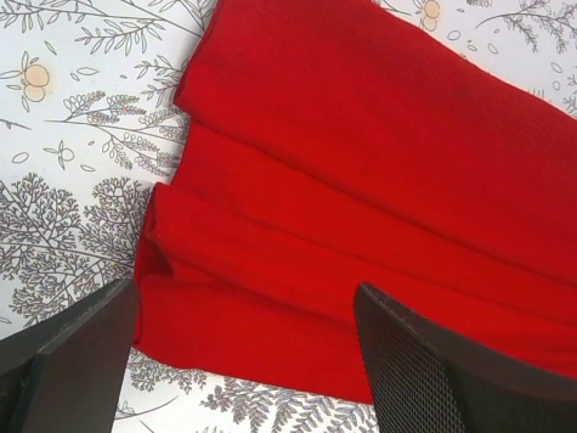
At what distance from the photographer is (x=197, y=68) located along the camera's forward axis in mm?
223

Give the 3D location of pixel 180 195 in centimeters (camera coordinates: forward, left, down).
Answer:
(22.3, 5.1, -1.0)

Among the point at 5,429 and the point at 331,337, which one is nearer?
the point at 5,429

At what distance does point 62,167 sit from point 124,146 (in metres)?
0.030

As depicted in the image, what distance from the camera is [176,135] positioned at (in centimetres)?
23.3

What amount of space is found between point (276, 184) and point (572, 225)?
0.221 meters

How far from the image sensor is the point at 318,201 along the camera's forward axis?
26.5 cm

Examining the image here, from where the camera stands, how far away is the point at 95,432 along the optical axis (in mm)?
107

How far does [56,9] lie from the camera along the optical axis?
207mm

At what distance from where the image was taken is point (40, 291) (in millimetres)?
211

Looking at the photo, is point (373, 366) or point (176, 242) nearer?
point (373, 366)

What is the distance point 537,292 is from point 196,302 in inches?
9.41

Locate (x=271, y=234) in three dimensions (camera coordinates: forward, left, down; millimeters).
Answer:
(254, 9, 9)

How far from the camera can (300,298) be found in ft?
0.862

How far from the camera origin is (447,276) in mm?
305

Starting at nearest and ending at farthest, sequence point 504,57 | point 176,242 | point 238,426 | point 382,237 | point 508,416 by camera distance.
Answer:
1. point 508,416
2. point 176,242
3. point 238,426
4. point 382,237
5. point 504,57

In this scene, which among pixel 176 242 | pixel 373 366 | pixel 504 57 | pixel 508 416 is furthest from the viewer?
pixel 504 57

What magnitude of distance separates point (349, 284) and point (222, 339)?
0.263ft

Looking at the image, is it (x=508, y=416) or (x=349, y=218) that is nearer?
(x=508, y=416)

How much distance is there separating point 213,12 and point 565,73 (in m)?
0.243

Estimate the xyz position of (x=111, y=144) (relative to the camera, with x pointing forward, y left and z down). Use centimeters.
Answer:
(22.0, 8.4, -3.4)

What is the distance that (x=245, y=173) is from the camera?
0.244 meters

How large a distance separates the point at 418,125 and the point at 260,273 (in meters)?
0.125
